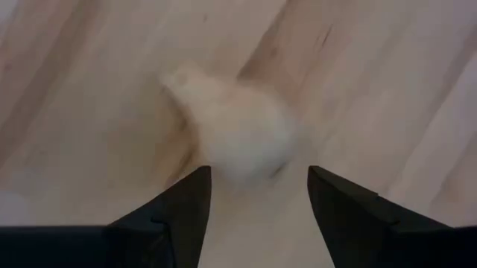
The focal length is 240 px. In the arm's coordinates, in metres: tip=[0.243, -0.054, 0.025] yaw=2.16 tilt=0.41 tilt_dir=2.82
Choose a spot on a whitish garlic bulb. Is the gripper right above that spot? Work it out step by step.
Whitish garlic bulb: pixel (242, 138)
Where the gripper would land: (244, 167)
Offset right in the image ≈ -0.002 m
Offset up in the image ≈ 0.016 m
Image right, in the arm's axes = (cos(yaw), sin(yaw)) = (cos(2.16), sin(2.16)) = (-0.556, 0.831)
Image up, in the arm's axes = (-sin(yaw), cos(yaw)) = (-0.831, -0.556)
Move = offset right × image right + offset up × image up = -0.002 × (-0.556, 0.831) + 0.016 × (-0.831, -0.556) = (-0.012, -0.011) m
Target = tip + move = (0.243, -0.054) + (-0.012, -0.011) = (0.231, -0.065) m
Length of the move = √((-0.012)² + (-0.011)²) = 0.016 m
Lined up (within 0.02 m)? 0.016 < 0.02, so yes
